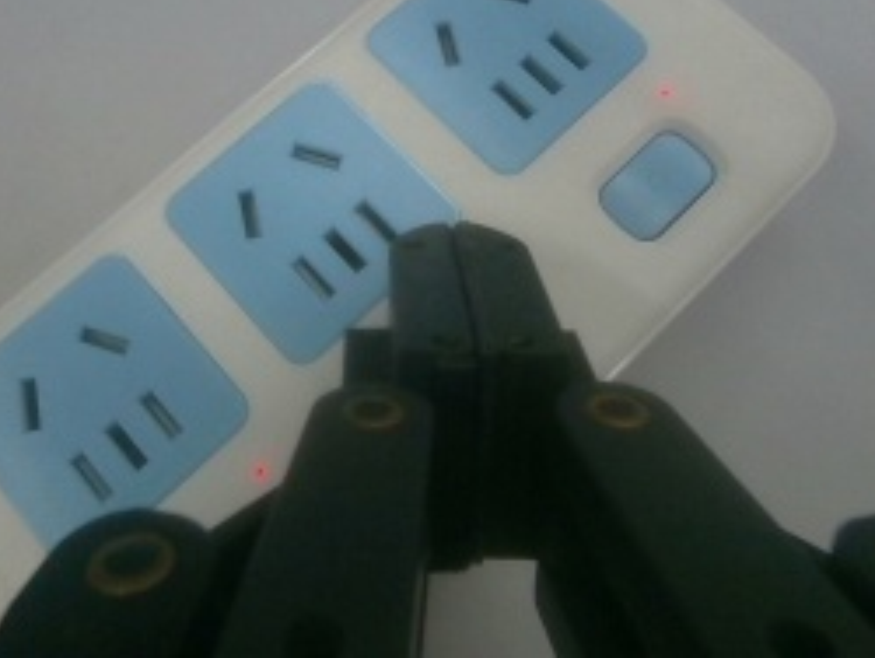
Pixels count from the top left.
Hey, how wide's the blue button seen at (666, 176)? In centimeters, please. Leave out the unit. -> 1.1
